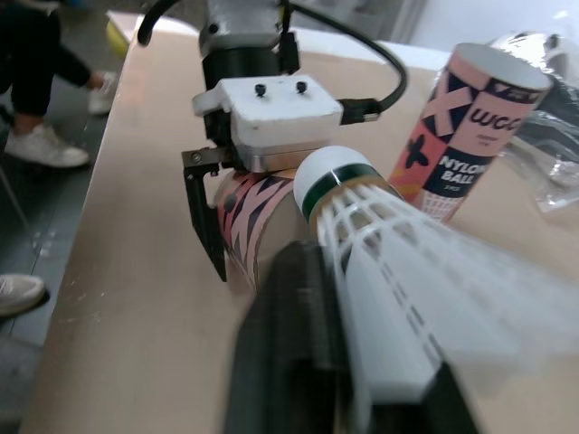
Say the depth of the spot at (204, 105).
20.6cm

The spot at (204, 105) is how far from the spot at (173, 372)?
15.5cm

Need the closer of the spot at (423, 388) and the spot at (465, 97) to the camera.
the spot at (423, 388)

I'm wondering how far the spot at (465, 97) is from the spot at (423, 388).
24.3cm

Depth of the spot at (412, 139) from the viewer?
29.3cm

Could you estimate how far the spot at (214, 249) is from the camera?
22.2cm

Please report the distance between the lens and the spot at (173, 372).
19.7cm

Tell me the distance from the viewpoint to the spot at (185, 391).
19.1cm

